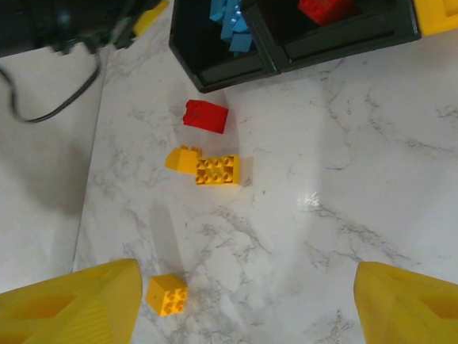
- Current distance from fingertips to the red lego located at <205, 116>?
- Measured from the fingertips, the red lego located at <205, 116> is 28.0 centimetres away.
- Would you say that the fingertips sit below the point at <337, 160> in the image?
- Yes.
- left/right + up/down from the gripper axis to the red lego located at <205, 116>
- Aligning the claw with the red lego located at <205, 116> in the gripper frame takes 5.0 centimetres to the left and 3.5 centimetres down.
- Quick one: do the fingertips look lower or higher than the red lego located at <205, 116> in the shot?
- The fingertips are lower in the shot.
